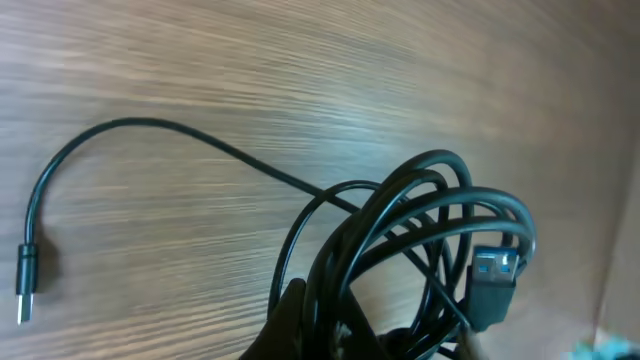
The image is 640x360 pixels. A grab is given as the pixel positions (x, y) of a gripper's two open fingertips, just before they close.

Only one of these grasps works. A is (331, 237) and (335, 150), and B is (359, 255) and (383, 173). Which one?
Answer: A

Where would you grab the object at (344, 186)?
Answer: [[333, 222], [339, 165]]

